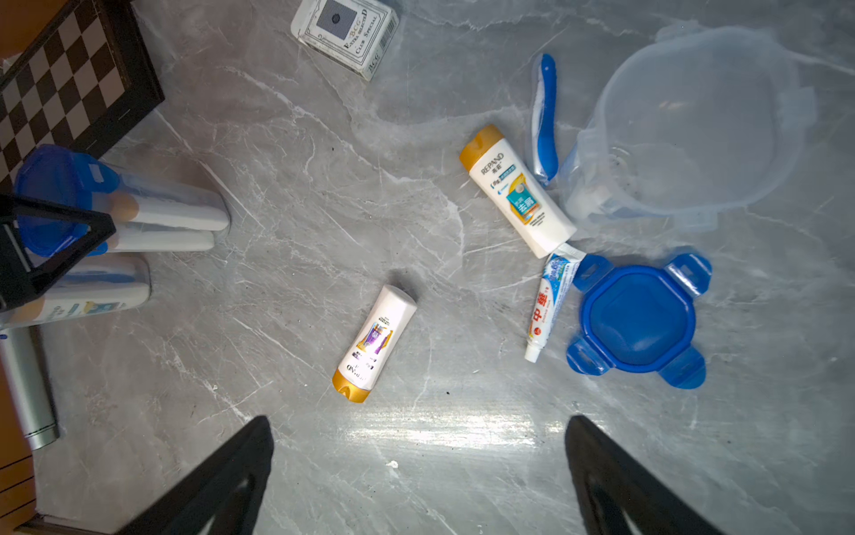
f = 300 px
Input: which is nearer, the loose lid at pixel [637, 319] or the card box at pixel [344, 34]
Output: The loose lid.
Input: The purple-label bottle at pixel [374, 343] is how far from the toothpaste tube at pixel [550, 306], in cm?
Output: About 17.1 cm.
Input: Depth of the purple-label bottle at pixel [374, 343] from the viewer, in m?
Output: About 0.302 m.
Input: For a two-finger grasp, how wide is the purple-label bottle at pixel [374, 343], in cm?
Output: About 3.8 cm.
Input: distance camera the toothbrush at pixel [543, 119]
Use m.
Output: About 0.275 m.
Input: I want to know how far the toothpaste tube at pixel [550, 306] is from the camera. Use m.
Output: About 0.269 m.
